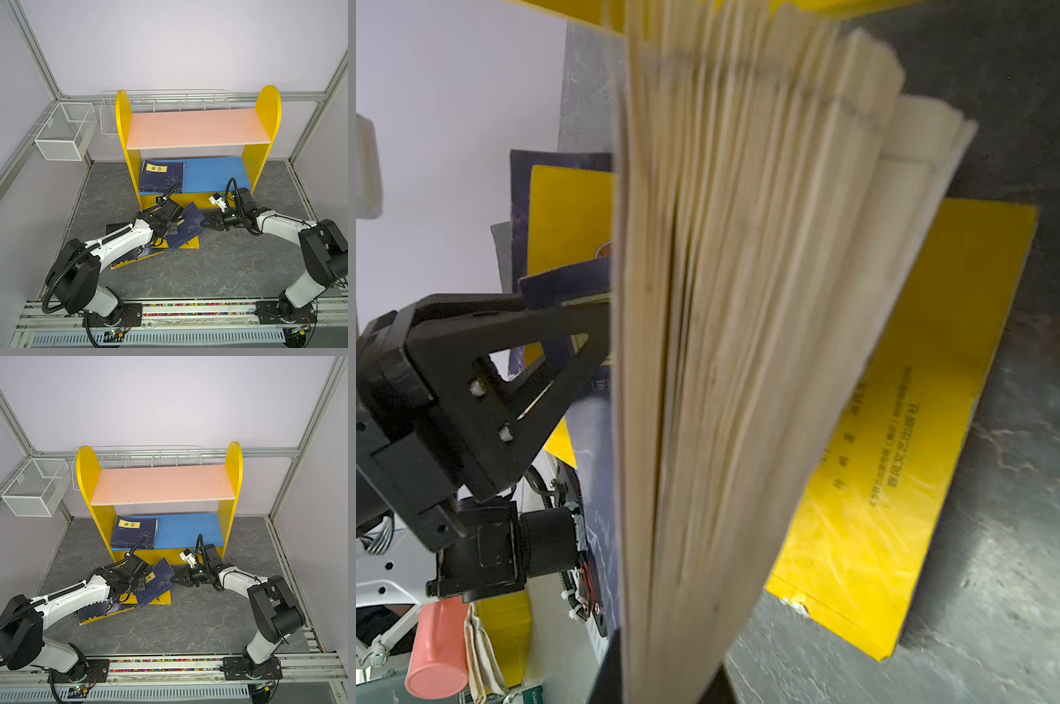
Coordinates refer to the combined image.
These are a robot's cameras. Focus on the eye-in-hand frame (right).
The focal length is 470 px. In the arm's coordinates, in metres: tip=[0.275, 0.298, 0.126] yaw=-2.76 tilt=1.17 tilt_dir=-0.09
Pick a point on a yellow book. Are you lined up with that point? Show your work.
Yellow book: at (902, 430)
Going straight down, the gripper lands at: (987, 553)
Offset right in the image ≈ -0.020 m
Offset up in the image ≈ 0.034 m
Image right, in the arm's axes = (cos(yaw), sin(yaw)) = (cos(-2.76), sin(-2.76)) = (-0.928, -0.372)
Image up, in the arm's axes = (-sin(yaw), cos(yaw)) = (0.372, -0.928)
Move = offset right × image right + offset up × image up = -0.020 × (-0.928, -0.372) + 0.034 × (0.372, -0.928) = (0.031, -0.024) m
New position = tip + move = (0.275, 0.298) + (0.031, -0.024) = (0.306, 0.274) m
Length of the move = √(0.031² + (-0.024)²) = 0.039 m
Lined up (within 0.02 m)? 0.039 ≥ 0.02, so no
